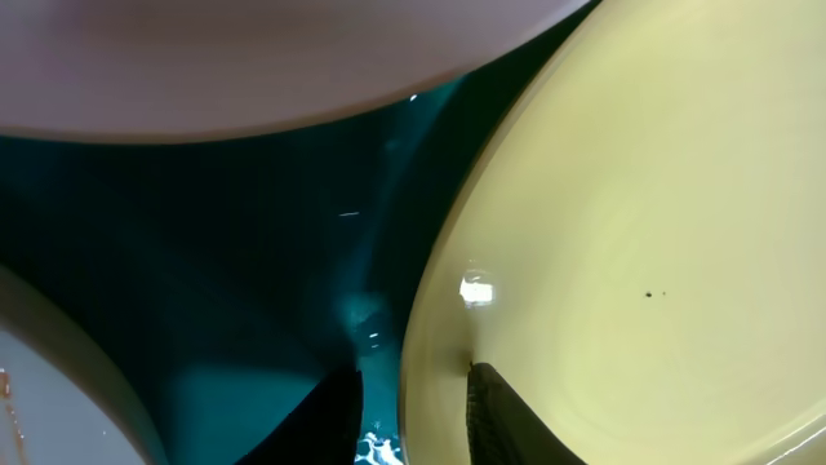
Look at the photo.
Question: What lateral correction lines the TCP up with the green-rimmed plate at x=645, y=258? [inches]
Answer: Just about 2.2 inches to the right.

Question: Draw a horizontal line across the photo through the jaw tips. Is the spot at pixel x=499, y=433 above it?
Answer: No.

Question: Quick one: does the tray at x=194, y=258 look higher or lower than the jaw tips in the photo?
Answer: In the photo, the tray at x=194, y=258 appears higher than the jaw tips.

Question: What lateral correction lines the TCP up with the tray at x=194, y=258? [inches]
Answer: Just about 1.6 inches to the left.

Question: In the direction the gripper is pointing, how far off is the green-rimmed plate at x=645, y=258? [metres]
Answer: Close to 0.017 metres.

